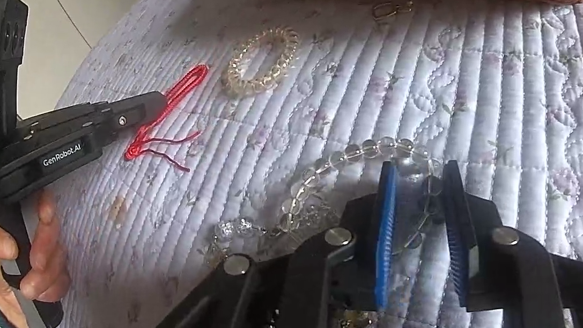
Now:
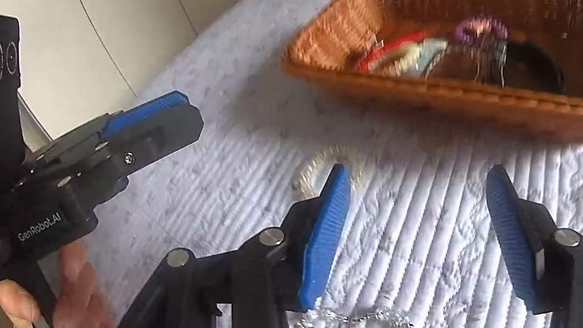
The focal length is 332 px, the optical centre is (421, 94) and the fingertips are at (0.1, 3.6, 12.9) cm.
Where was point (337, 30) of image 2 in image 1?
out of view
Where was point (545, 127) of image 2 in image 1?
out of view
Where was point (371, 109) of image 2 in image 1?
out of view
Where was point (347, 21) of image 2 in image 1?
out of view
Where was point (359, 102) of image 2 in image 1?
out of view
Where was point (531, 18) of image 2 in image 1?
out of view
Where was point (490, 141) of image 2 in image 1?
[453, 5]
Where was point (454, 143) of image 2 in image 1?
[409, 10]
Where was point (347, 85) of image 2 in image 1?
out of view
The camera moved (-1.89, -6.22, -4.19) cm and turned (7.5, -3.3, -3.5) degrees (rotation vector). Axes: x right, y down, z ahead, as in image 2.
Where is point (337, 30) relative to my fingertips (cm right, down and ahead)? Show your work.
Same point in image 1: out of view, so can't triangulate
Estimated depth: about 31.3 cm
Right of the camera: about -8.2 cm
Down from the camera: about -6.2 cm
From the fingertips = (right, down, depth) - fingertips = (-8.2, -6.2, 31.3) - (0.1, 3.6, 12.9) = (-8.3, -9.8, 18.4) cm
Would closing now pinch that exact spot? no
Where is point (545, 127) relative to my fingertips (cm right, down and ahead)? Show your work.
Same point in image 1: out of view, so can't triangulate
Estimated depth: about 21.0 cm
Right of the camera: about 8.3 cm
Down from the camera: about 2.2 cm
From the fingertips = (right, down, depth) - fingertips = (8.3, 2.2, 21.0) - (0.1, 3.6, 12.9) = (8.2, -1.4, 8.1) cm
Would closing now pinch that exact spot? no
